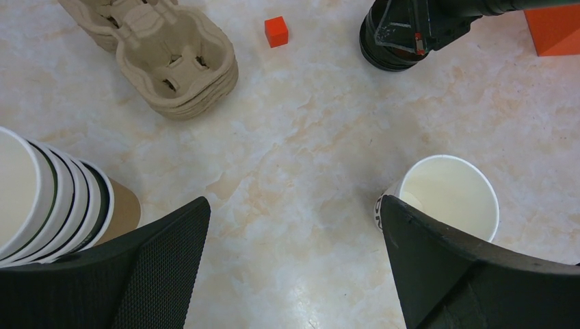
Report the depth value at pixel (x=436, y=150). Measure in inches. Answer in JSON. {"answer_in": 14.9}
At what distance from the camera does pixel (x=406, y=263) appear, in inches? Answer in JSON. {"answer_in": 4.5}
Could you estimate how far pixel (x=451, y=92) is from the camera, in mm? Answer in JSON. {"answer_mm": 399}
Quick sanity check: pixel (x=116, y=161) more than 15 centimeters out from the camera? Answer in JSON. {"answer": true}
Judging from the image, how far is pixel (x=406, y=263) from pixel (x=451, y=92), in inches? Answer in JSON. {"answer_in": 14.1}
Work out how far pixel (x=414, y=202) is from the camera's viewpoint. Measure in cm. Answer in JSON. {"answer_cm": 34.5}
